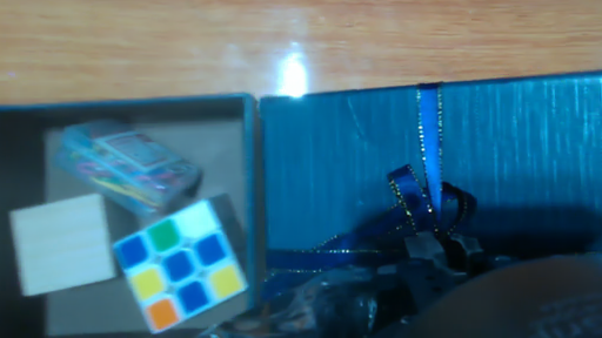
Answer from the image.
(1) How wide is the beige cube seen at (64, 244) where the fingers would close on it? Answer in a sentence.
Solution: The physical width of the beige cube seen at (64, 244) comes out to 5.1 cm.
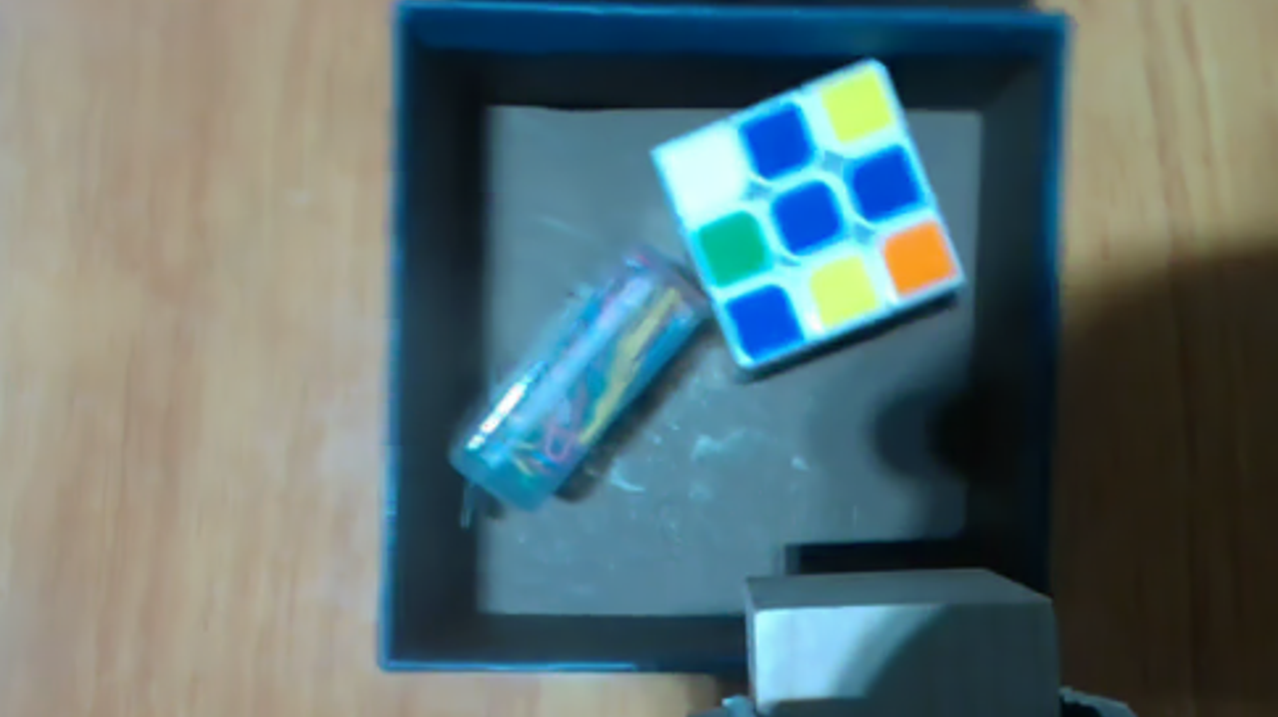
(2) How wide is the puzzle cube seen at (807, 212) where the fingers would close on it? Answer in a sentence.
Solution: The physical width of the puzzle cube seen at (807, 212) comes out to 5.6 cm.
